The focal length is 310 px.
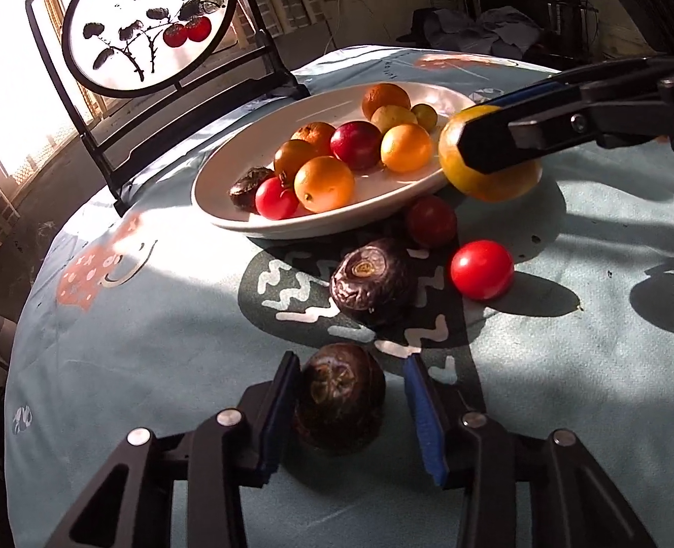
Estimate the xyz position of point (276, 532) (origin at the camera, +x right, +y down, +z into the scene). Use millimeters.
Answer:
(-27, 108, 96)

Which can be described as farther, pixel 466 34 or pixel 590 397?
pixel 466 34

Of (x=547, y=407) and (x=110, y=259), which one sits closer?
(x=547, y=407)

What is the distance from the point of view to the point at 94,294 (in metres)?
0.249

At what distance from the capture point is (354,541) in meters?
0.088

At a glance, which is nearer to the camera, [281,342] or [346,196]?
[281,342]

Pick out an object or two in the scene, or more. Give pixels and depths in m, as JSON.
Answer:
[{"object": "passion fruit", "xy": [338, 400], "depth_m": 0.107}]

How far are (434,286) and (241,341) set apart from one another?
0.110 meters

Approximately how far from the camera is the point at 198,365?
165 mm

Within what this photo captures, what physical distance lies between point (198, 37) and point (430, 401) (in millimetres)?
553

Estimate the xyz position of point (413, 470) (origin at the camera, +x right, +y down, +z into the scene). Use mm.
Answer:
(29, 77, 102)

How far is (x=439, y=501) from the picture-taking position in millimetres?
91

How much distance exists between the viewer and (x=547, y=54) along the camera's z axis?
631 mm

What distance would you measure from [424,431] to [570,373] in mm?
79

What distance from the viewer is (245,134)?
12.33 inches

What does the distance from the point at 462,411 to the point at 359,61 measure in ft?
2.092

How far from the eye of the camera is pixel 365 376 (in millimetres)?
111

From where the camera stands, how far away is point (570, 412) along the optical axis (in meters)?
0.093
